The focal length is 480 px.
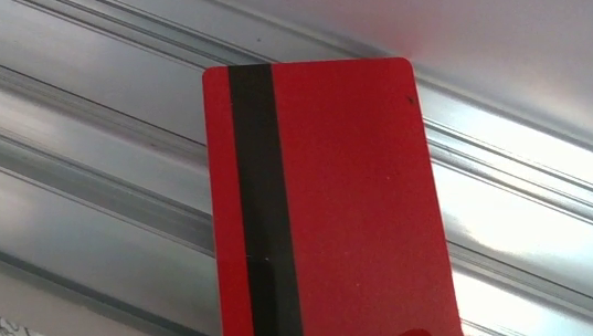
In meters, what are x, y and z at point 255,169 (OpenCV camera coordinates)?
(-0.010, 0.000, 0.112)

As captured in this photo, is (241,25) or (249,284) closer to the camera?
(249,284)

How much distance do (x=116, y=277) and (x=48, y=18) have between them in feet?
0.257

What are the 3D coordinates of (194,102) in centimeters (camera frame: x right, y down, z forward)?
(-2.9, -1.9, 13.4)

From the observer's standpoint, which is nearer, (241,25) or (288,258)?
(288,258)

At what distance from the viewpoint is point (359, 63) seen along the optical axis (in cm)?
12.4

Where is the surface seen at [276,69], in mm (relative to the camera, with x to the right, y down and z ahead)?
(-5, -25, 120)

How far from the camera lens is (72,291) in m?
0.112

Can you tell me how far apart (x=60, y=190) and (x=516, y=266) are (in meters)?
0.128

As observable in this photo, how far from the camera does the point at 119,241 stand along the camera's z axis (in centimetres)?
11.2

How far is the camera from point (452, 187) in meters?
0.141

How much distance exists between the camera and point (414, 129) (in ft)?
0.400

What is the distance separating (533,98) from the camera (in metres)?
0.143

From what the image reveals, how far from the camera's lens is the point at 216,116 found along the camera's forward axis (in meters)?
0.114

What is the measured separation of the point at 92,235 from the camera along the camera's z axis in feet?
0.367

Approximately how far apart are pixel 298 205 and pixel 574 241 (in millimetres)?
87

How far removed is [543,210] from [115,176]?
0.391ft

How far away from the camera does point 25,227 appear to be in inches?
4.37

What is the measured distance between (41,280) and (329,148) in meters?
0.079

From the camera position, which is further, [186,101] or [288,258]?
[186,101]

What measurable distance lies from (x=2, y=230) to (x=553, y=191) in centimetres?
15.1
